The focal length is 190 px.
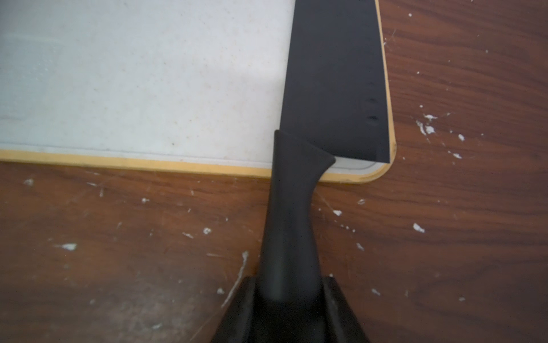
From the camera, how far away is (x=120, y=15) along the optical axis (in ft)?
0.428

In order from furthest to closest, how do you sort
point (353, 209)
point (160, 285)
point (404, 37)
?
point (404, 37) → point (353, 209) → point (160, 285)

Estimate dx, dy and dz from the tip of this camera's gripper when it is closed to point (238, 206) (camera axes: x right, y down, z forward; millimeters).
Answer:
(-24, -33, 13)

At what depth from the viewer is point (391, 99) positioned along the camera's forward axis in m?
0.142

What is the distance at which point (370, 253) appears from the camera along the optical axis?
4.33 inches

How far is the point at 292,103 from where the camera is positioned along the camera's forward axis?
123 millimetres

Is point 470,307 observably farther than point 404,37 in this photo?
No

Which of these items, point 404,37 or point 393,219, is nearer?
point 393,219

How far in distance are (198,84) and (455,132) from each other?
0.182 metres

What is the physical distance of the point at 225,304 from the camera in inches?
3.77

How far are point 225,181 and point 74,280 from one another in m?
0.083

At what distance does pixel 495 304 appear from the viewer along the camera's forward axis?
0.109 meters

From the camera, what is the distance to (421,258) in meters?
0.112

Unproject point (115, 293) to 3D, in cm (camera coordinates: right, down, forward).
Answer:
(-7.9, 5.5, 9.2)

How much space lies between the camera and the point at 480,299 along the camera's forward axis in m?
0.109

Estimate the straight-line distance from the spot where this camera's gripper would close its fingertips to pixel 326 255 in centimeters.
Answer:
3.0

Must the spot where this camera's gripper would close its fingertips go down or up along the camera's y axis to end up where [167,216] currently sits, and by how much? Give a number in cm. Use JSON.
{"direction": "up", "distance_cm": 2.8}

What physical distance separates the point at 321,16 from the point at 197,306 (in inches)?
7.64

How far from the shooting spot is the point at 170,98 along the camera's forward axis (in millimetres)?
117

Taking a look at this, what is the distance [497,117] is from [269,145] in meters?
0.180

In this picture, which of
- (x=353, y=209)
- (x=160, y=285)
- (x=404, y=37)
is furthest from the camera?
(x=404, y=37)

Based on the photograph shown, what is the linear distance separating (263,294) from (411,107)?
153mm

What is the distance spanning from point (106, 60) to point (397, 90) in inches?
7.80

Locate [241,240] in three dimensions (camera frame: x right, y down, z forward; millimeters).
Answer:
(-21, 35, 104)

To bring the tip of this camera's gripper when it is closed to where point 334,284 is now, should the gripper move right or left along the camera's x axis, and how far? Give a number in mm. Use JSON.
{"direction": "right", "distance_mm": 23}

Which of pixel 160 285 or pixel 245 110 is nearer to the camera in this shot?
pixel 160 285

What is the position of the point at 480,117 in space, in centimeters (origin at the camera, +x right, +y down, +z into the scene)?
(15.4, -3.9, 14.7)
